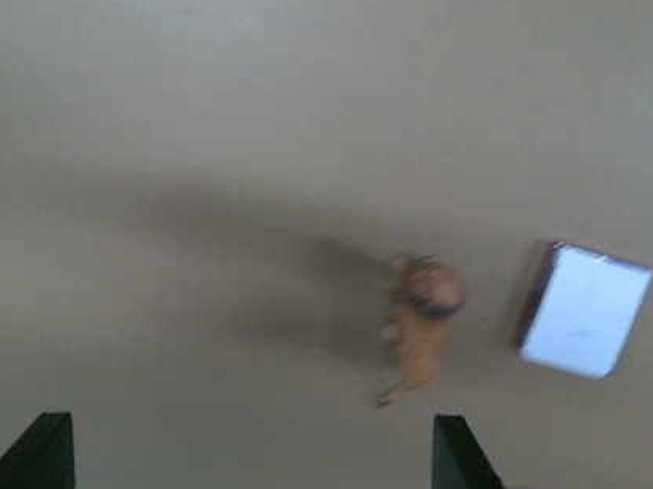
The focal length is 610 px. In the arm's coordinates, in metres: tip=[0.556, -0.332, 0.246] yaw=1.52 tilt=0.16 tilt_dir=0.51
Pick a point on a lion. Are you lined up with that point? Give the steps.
Lion: pixel (426, 327)
Spot straight below the gripper: (245, 205)
Offset right in the image ≈ 0.114 m
Offset up in the image ≈ -0.073 m
Image right, in the arm's axes = (cos(yaw), sin(yaw)) = (cos(1.52), sin(1.52)) = (0.051, 0.999)
Image up, in the arm's axes = (-sin(yaw), cos(yaw)) = (-0.999, 0.051)
Move = offset right * image right + offset up * image up = 0.114 * (0.051, 0.999) + (-0.073) * (-0.999, 0.051) = (0.079, 0.110) m
Target = tip + move = (0.556, -0.332) + (0.079, 0.110) = (0.635, -0.222) m
Length of the move = sqrt(0.079^2 + 0.110^2) = 0.135 m
Lined up (within 0.02 m)? 0.135 >= 0.02, so no
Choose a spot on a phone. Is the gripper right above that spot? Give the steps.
Phone: pixel (587, 309)
Spot straight below the gripper: (245, 205)
Offset right in the image ≈ 0.244 m
Offset up in the image ≈ -0.083 m
Image right, in the arm's axes = (cos(yaw), sin(yaw)) = (cos(1.52), sin(1.52)) = (0.051, 0.999)
Image up, in the arm's axes = (-sin(yaw), cos(yaw)) = (-0.999, 0.051)
Move = offset right * image right + offset up * image up = 0.244 * (0.051, 0.999) + (-0.083) * (-0.999, 0.051) = (0.095, 0.240) m
Target = tip + move = (0.556, -0.332) + (0.095, 0.240) = (0.651, -0.092) m
Length of the move = sqrt(0.095^2 + 0.240^2) = 0.258 m
Lined up (within 0.02 m)? 0.258 >= 0.02, so no
